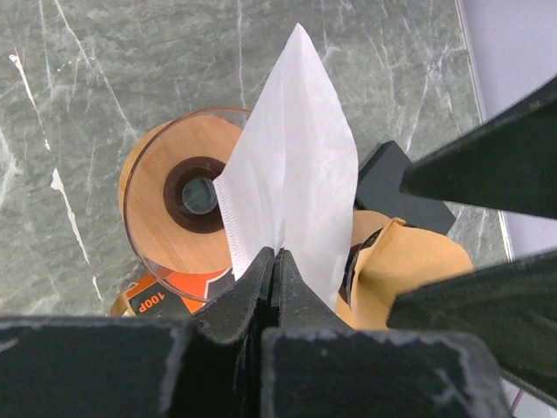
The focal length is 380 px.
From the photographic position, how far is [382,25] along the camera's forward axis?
1.732 ft

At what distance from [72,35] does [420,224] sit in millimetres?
473

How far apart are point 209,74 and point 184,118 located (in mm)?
174

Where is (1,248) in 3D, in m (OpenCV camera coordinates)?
(-0.262, 0.037, 0.362)

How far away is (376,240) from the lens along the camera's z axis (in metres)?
0.260

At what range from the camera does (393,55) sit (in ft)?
1.755

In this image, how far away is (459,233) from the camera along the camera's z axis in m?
0.584

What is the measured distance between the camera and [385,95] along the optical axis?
0.529 m

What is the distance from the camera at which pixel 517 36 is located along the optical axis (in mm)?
562

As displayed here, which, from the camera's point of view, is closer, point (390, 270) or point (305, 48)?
point (305, 48)

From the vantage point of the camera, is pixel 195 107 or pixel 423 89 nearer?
pixel 195 107

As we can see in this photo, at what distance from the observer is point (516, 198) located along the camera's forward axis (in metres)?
0.159

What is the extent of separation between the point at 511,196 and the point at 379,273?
117 millimetres

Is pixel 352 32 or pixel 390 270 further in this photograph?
pixel 352 32

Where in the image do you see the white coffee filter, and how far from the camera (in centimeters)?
(294, 166), 14.6 centimeters

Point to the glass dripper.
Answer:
[178, 196]

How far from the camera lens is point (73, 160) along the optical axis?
15.15 inches

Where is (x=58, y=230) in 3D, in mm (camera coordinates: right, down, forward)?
(-218, 21, 379)

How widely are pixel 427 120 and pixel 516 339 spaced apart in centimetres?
52.1
